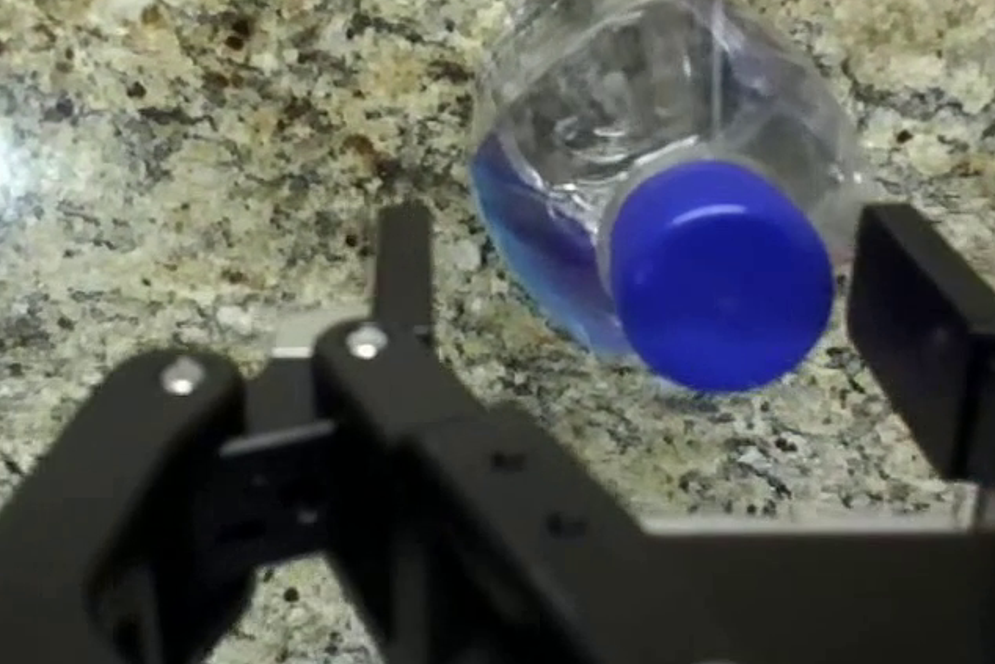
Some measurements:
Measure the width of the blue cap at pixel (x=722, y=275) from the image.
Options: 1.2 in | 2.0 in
1.2 in
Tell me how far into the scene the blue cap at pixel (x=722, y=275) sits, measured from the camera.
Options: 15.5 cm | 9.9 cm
15.5 cm
